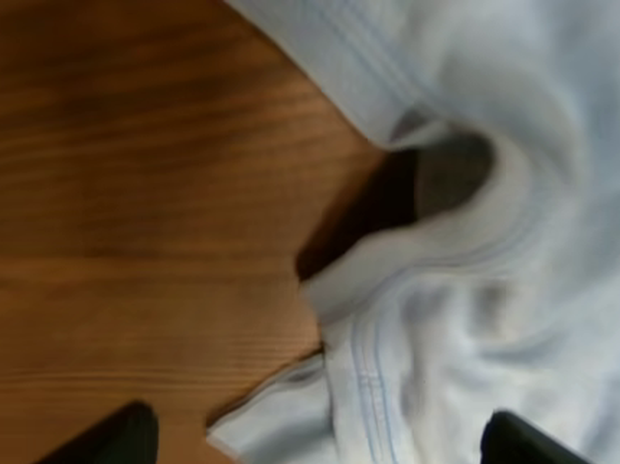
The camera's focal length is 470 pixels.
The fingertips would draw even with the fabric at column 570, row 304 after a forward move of 8 centimetres.
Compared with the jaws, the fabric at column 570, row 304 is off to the right.
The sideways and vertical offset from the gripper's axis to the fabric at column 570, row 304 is 9 centimetres to the right and 2 centimetres down.
